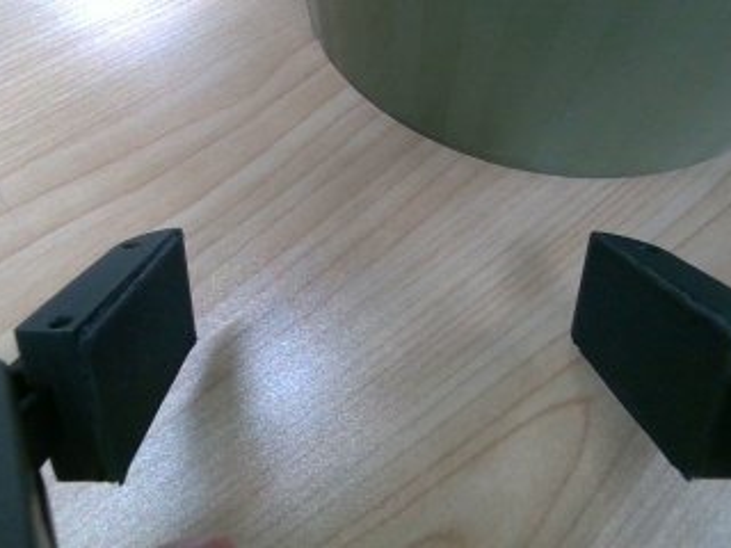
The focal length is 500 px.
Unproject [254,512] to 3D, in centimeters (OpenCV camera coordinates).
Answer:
(-2.2, 4.7, 9.7)

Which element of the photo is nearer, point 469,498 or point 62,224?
point 469,498

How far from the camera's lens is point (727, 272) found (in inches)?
4.82

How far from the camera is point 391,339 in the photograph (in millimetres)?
114

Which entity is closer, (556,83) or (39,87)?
(556,83)

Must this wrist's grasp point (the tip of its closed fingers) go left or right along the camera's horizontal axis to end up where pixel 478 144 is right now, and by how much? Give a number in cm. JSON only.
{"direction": "right", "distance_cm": 2.7}

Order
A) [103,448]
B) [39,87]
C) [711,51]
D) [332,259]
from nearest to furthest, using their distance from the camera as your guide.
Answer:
[103,448] → [711,51] → [332,259] → [39,87]

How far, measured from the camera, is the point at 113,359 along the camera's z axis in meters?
0.068

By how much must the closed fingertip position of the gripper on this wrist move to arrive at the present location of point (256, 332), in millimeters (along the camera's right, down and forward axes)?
(-28, 18, 6)

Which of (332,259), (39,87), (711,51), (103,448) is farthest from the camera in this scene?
(39,87)

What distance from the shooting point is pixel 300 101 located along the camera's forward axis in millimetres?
146

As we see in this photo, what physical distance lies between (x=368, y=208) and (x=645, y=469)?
0.279ft

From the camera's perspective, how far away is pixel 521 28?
0.319 feet

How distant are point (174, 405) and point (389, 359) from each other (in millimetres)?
48

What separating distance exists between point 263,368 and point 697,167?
0.417 feet

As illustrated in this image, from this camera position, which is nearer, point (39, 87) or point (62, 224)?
point (62, 224)

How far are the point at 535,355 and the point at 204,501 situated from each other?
0.077 metres

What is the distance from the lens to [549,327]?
116 millimetres

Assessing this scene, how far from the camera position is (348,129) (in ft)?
0.464

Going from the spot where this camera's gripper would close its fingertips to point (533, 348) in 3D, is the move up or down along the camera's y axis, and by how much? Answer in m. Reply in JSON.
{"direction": "down", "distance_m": 0.022}

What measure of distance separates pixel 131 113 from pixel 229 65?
0.033 m

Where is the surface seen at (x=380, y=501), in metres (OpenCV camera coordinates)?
(0.003, 0.045, 0.099)

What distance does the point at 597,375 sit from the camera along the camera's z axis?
11.1 centimetres

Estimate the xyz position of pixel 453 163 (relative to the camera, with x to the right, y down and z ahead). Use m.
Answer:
(0.024, -0.030, 0.136)

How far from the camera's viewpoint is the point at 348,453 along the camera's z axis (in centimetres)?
10.3

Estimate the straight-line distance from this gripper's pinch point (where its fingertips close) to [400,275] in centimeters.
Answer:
1.6

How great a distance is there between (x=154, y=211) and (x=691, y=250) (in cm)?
13.8
